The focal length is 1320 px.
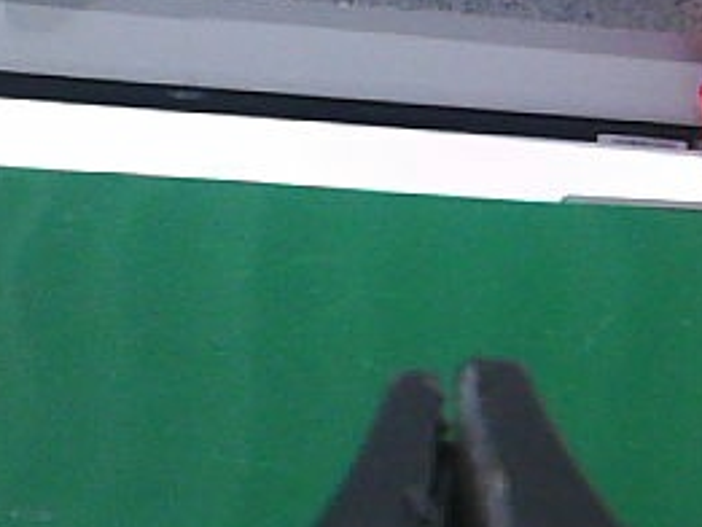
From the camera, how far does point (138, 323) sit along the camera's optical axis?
322 mm

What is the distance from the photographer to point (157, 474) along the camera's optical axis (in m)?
0.281

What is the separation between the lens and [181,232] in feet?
1.166

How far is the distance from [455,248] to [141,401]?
96 millimetres

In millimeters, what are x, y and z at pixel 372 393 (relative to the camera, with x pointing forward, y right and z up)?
(303, 5, -29)

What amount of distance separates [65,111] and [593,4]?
0.741ft

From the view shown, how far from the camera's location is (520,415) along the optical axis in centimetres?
10.5

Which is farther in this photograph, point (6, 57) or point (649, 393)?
point (6, 57)

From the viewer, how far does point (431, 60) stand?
548 mm

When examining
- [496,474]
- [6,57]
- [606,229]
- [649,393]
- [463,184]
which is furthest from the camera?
[6,57]

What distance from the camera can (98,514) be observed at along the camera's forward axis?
10.70 inches

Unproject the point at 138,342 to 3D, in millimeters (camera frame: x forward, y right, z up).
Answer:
(316, -49, -18)

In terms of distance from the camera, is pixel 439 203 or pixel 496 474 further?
pixel 439 203

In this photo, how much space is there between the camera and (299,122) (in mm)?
566

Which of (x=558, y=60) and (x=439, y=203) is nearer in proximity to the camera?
(x=439, y=203)

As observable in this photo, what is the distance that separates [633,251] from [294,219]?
9.2 cm

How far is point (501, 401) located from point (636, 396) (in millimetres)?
203

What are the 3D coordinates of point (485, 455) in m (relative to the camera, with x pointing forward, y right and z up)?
(0.098, 0.010, -0.014)

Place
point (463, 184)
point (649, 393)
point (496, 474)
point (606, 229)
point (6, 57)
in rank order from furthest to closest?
point (6, 57) → point (463, 184) → point (606, 229) → point (649, 393) → point (496, 474)

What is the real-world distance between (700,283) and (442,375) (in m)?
0.079

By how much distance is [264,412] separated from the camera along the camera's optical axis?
0.974ft

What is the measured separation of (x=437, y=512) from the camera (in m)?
0.092

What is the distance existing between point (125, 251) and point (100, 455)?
0.249 ft
